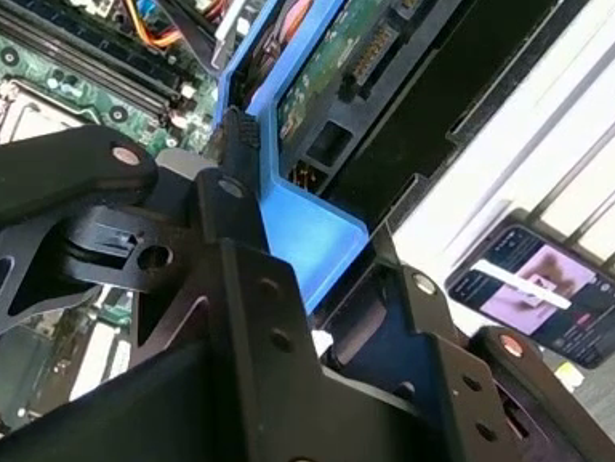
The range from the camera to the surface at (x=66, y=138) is 3.9 inches.
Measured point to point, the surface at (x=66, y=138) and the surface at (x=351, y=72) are 2.1 inches apart.
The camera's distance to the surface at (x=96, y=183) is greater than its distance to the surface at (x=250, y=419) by 1.1 inches.
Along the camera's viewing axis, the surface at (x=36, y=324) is 17.7 inches out.
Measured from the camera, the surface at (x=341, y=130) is 5.0 inches away.
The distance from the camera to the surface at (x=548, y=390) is 4.5 inches.
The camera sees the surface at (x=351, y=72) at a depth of 4.8 inches.
